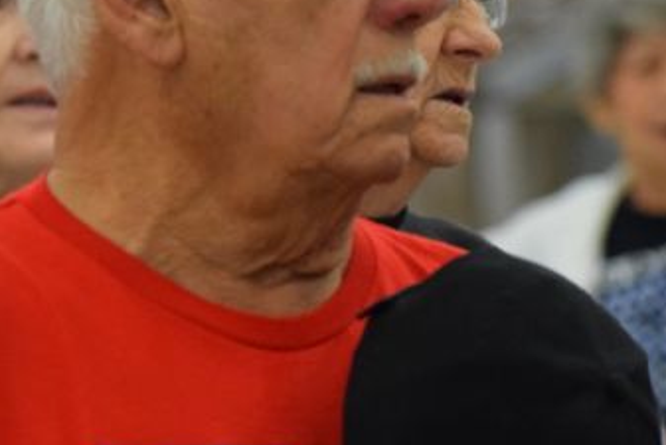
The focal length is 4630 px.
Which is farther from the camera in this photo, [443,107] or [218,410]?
[443,107]

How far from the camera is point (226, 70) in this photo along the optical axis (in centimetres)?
317

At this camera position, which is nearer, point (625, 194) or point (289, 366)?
point (289, 366)

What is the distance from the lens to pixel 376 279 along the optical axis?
340 cm

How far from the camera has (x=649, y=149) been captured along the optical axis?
29.1 ft

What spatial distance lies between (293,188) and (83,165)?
173mm

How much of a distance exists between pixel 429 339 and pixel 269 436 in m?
0.16

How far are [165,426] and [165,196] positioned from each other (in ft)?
0.66

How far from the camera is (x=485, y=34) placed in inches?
151

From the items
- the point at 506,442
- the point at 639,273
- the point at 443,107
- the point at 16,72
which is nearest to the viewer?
the point at 506,442

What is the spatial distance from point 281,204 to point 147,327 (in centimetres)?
13

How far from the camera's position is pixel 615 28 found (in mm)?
9290

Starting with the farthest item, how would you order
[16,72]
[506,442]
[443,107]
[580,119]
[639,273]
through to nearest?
[580,119] → [639,273] → [16,72] → [443,107] → [506,442]

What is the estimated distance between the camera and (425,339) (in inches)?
120

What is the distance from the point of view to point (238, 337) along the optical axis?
10.5 ft

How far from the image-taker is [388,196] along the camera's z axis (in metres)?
3.99

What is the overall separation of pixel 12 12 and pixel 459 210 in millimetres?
7459

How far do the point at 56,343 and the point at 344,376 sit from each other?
226mm

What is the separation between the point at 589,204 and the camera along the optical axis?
8.98 metres

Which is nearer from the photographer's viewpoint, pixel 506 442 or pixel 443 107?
pixel 506 442

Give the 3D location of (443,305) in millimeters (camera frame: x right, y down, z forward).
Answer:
(73, 55, 3075)

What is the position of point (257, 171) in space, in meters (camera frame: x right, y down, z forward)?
(-0.05, -0.04, 3.19)

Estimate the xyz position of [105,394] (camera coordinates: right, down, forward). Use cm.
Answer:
(-15, 12, 310)
